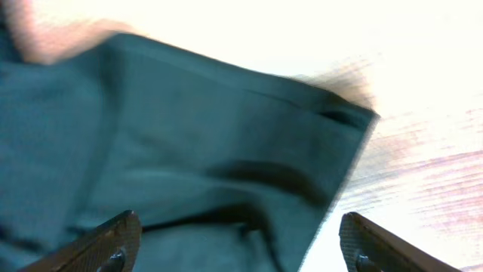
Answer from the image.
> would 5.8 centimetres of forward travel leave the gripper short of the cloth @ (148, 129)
yes
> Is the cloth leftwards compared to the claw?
yes
